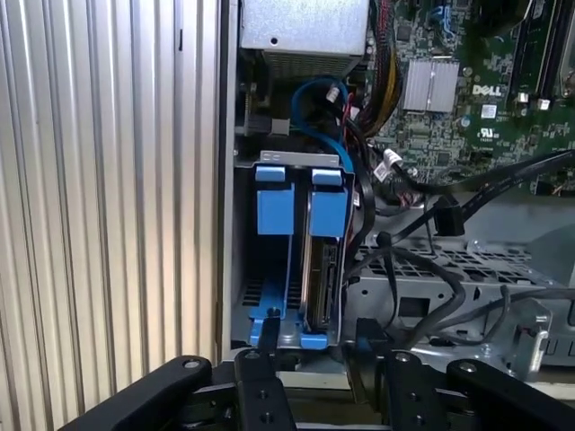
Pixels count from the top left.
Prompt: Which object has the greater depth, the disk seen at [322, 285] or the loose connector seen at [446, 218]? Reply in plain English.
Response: The disk is the more distant one.

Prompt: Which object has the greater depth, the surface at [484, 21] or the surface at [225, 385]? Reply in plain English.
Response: The surface at [484, 21] is the more distant one.

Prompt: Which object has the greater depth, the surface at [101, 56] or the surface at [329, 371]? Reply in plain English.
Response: The surface at [101, 56] is the more distant one.

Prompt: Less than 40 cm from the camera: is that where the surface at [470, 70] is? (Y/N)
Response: Y

